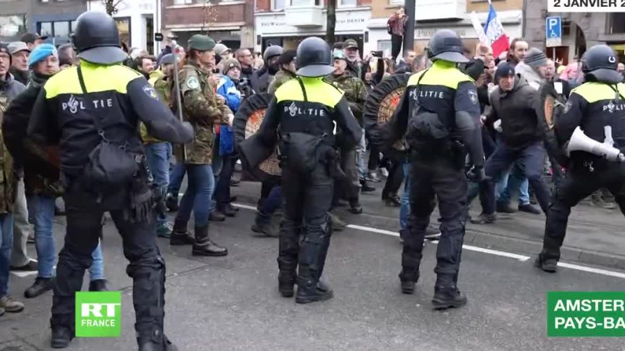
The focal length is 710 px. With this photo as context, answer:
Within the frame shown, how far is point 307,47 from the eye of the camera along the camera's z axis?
534 cm

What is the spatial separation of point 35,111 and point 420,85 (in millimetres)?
2725

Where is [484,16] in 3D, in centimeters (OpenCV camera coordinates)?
(601, -555, 2454)

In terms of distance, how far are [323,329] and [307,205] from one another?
102cm

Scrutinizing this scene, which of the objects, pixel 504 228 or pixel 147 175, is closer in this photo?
pixel 147 175

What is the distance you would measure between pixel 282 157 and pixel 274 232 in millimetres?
2371

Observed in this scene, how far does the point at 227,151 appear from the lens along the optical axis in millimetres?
8447

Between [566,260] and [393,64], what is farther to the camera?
[393,64]

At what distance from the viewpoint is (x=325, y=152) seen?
5350 millimetres

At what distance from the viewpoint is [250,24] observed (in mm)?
32230

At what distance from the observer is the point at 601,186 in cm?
571

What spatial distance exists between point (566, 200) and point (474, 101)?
1.50 metres

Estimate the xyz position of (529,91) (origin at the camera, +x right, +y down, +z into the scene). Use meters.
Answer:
(2.28, -0.88, 7.40)

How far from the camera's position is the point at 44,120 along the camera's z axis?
13.9 feet

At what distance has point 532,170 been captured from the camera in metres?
7.44

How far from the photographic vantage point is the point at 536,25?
23388 mm

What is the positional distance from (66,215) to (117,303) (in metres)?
0.63

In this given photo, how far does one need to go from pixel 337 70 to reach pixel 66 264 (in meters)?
4.88

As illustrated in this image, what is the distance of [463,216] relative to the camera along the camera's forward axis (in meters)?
5.38

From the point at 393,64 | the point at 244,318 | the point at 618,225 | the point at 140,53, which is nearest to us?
the point at 244,318

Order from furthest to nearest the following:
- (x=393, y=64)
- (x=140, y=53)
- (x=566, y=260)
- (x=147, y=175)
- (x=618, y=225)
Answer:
1. (x=393, y=64)
2. (x=140, y=53)
3. (x=618, y=225)
4. (x=566, y=260)
5. (x=147, y=175)

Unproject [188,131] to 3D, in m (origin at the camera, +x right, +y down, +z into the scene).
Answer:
(-0.73, -0.26, 4.18)

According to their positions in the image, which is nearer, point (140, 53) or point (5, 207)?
point (5, 207)
